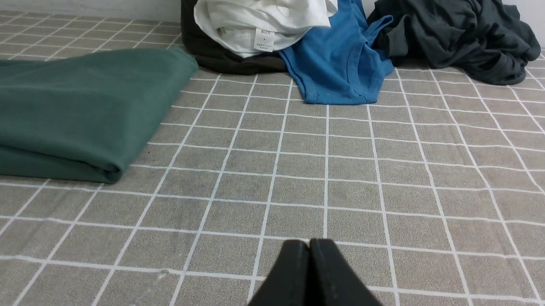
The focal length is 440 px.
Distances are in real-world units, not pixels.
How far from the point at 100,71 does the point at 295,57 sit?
0.763 ft

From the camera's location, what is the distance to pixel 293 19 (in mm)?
554

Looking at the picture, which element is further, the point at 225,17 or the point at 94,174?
the point at 225,17

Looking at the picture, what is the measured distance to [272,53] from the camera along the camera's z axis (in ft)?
1.87

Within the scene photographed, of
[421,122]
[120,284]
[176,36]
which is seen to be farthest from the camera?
[176,36]

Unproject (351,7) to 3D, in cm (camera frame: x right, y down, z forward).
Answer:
(11.0, -20.1, 60.5)

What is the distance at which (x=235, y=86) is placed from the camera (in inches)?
21.19

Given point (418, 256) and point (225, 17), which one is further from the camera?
point (225, 17)

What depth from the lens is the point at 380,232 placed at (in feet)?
1.06

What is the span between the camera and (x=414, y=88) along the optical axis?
21.25 inches

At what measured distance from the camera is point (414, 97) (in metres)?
0.52

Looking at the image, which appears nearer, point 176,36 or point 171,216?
point 171,216

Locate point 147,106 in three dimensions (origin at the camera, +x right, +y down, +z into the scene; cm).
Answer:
(-11.8, -4.4, 42.5)

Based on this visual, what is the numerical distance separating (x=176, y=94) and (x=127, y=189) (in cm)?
15.3

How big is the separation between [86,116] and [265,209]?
183 mm

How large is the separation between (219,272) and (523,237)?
0.741 ft

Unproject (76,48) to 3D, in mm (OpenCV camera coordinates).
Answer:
(-281, -150, 648)

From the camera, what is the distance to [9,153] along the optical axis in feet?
1.21

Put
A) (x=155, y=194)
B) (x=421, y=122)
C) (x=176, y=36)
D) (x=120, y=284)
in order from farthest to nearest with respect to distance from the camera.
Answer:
(x=176, y=36) > (x=421, y=122) > (x=155, y=194) > (x=120, y=284)

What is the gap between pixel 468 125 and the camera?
0.47 metres

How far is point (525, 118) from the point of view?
18.91 inches

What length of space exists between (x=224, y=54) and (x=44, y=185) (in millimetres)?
292

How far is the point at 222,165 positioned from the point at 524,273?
25.0 cm
